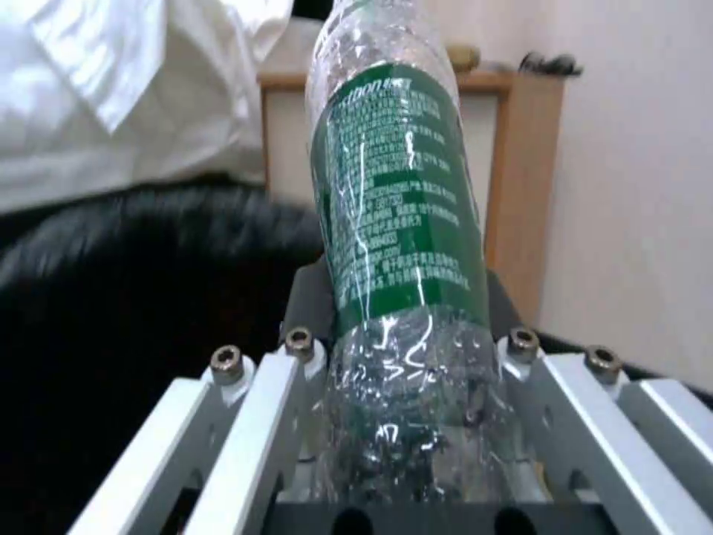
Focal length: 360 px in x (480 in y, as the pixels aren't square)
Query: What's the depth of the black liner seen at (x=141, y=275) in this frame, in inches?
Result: 8.1
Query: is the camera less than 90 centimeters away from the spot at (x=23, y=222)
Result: yes
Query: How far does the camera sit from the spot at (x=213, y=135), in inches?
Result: 20.1
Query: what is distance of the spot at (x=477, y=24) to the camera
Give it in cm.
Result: 73.1
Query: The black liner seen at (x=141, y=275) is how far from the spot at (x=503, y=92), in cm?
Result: 34.8
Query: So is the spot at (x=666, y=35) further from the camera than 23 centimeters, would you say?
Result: yes
